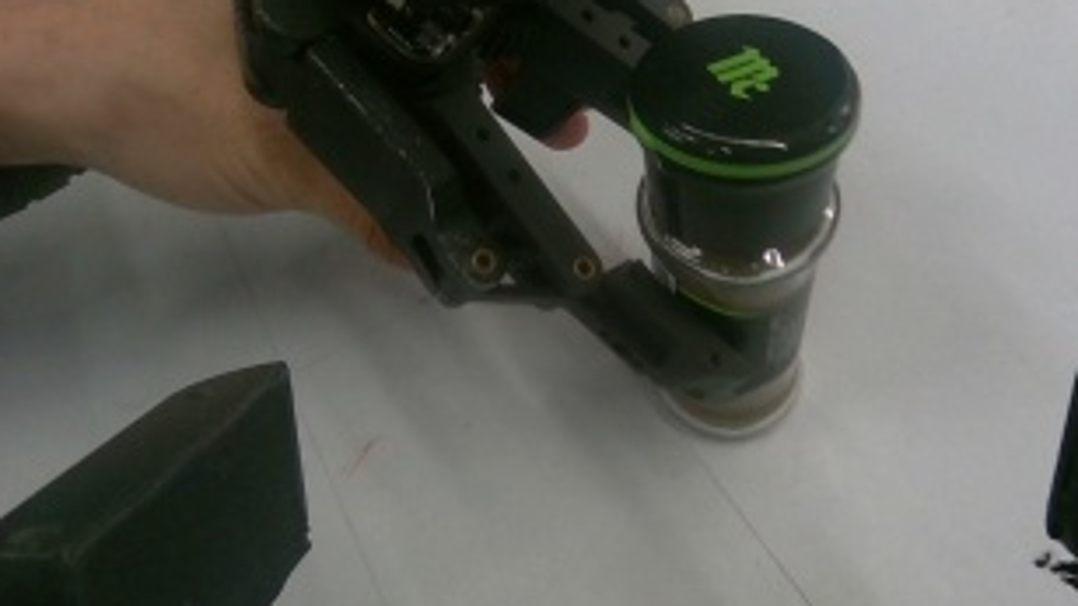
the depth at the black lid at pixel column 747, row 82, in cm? Somewhere near 13.5 cm.
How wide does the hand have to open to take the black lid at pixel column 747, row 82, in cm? Just about 4.0 cm.
